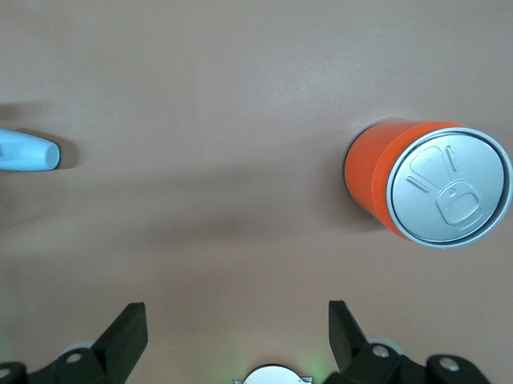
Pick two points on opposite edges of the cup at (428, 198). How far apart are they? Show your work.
Actual span ≈ 17.0 cm
Edges: (428, 121), (428, 246)
Span in the image = 246 - 121 = 125 px
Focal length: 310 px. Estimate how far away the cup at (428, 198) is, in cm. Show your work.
Depth = focal length · actual span / span in the image = 310 · 17.0 / 125 = 42.2 cm
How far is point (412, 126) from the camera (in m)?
0.424
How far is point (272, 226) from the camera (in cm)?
63.5
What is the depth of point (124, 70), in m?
0.579
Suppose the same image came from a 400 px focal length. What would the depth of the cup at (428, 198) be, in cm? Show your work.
Depth = focal length · actual span / span in the image = 400 · 17.0 / 125 = 54.4 cm
